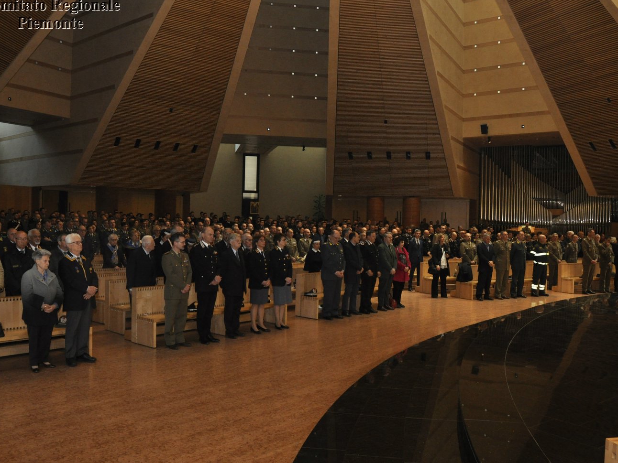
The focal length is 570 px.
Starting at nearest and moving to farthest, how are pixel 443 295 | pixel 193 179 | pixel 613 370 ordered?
pixel 613 370, pixel 443 295, pixel 193 179

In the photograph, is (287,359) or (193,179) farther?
(193,179)

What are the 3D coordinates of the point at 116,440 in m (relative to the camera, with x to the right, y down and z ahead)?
(-1.37, 1.48, 4.02)

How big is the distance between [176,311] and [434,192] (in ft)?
55.8

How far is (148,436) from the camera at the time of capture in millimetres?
4089

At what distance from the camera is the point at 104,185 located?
20.0 meters

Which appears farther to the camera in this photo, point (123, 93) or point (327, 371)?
point (123, 93)

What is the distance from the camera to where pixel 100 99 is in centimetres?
1817

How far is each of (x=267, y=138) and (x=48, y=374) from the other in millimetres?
19255

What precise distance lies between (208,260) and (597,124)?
47.8ft

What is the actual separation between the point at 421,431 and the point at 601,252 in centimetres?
1142

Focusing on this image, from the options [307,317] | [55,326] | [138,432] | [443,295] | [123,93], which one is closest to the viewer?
[138,432]

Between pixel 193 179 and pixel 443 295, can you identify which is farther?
pixel 193 179

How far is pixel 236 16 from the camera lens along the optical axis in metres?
16.8

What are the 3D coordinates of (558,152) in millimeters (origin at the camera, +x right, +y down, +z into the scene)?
(10823, -3437, 24869)

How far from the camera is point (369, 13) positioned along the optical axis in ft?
55.9

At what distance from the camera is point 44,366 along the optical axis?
5.86 meters

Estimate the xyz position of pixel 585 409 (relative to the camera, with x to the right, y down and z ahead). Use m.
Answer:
(2.07, 1.34, 4.28)

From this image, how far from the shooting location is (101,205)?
20.4m

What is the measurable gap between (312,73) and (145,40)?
898cm

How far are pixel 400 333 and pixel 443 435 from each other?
3987 millimetres

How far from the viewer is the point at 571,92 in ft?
54.5

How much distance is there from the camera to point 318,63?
2364 cm
